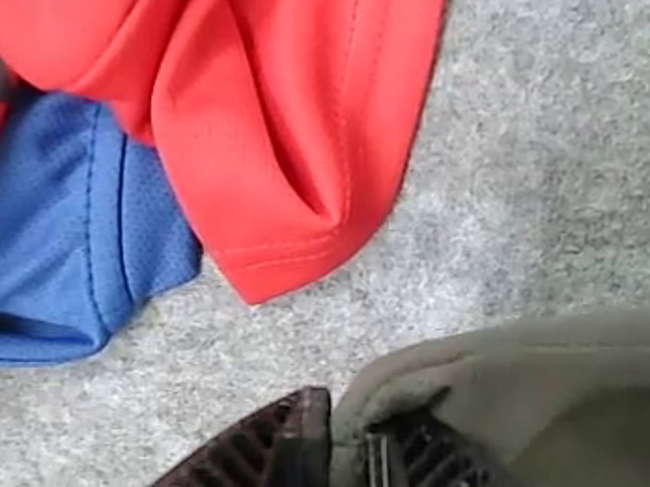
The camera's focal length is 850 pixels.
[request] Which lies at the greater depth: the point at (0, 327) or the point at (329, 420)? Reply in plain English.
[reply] Of the point at (0, 327) and the point at (329, 420), the camera is farther from the point at (0, 327).
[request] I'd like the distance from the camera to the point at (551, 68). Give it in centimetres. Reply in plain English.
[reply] The depth of the point at (551, 68) is 16.8 centimetres.
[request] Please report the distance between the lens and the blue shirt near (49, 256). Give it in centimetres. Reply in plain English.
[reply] The blue shirt near (49, 256) appears at a camera distance of 17.9 centimetres.
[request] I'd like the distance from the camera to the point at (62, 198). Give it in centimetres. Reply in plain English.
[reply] The z-distance from the camera to the point at (62, 198) is 17.6 centimetres.
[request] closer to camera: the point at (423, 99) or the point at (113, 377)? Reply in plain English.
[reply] In the depth comparison of the point at (423, 99) and the point at (113, 377), the closer one is the point at (423, 99).
